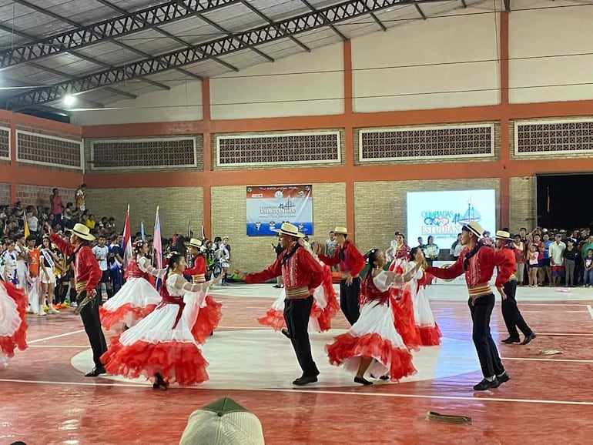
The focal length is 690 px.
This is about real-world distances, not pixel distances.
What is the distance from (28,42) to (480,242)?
15354 millimetres

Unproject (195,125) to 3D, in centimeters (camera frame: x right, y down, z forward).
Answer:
(-378, -366, 2584)

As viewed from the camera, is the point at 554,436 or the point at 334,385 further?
the point at 334,385

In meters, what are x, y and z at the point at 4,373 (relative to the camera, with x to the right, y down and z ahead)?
(-3.51, 1.82, 8.27)

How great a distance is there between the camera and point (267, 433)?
5.64 m

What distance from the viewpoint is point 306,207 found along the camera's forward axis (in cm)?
2495

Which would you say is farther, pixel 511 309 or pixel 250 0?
pixel 250 0

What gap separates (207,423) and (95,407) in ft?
17.5

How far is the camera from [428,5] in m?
23.0

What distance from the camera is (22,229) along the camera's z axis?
761 inches

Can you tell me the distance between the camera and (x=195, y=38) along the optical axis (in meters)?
21.5

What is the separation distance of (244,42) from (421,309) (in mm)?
14039

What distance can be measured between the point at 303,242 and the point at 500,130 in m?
16.9

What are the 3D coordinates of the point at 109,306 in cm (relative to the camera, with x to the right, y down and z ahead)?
(-291, 131, 1071)

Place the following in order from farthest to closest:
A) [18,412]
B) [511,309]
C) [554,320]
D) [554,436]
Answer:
1. [554,320]
2. [511,309]
3. [18,412]
4. [554,436]

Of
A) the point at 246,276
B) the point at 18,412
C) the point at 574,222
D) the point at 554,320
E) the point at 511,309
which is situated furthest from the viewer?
the point at 574,222

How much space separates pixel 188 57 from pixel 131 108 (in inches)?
181

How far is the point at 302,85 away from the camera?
25016mm

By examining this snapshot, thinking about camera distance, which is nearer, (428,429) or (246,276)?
(428,429)

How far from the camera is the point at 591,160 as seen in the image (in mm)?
22703

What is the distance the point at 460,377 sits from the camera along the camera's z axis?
7.74 meters

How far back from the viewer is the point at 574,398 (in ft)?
21.9

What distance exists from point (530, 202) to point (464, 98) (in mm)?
4180
